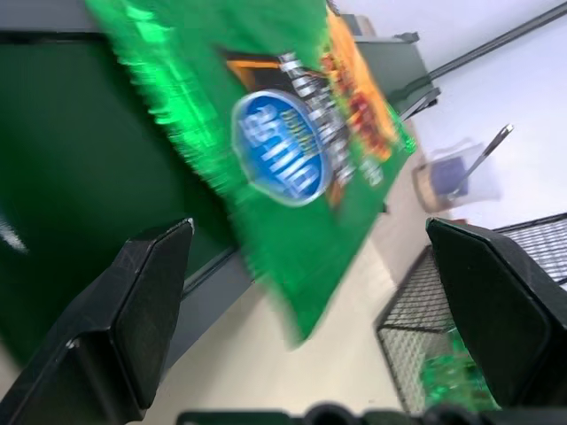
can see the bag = Yes.
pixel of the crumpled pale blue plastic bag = Crumpled pale blue plastic bag not found.
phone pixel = Not in view.
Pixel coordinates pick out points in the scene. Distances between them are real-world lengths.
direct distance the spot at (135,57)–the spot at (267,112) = 48 millimeters.
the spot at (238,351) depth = 219 millimeters.
